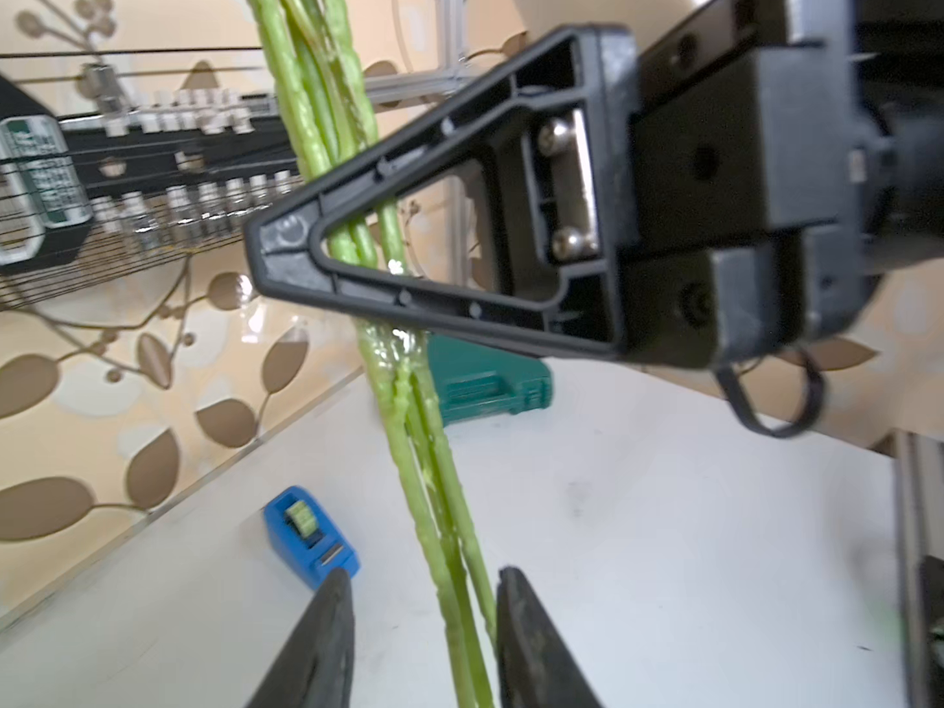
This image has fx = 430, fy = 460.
6 in forward along the gripper axis — would that still leave it short of the blue tape dispenser? Yes or no?
Answer: yes
How far left or right of the fingertips is the blue tape dispenser?
Answer: left 5.1 in
